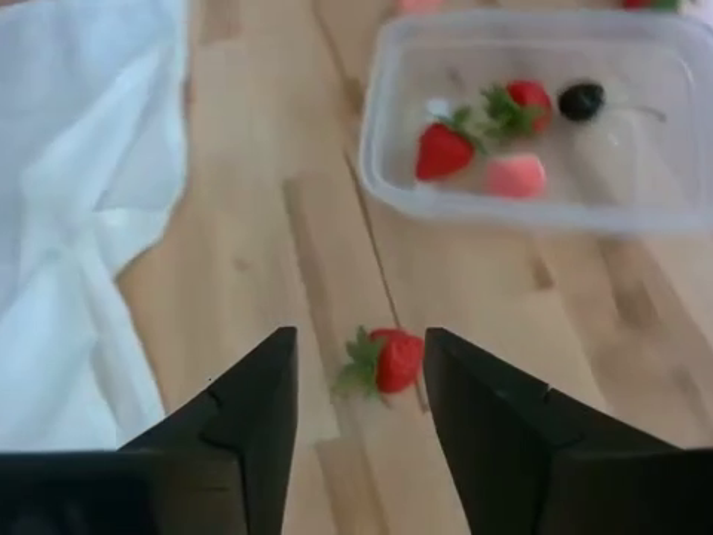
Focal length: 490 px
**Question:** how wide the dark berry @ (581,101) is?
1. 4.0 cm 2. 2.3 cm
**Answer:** 2. 2.3 cm

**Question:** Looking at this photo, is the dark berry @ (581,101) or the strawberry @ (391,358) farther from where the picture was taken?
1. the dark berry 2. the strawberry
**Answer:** 1. the dark berry

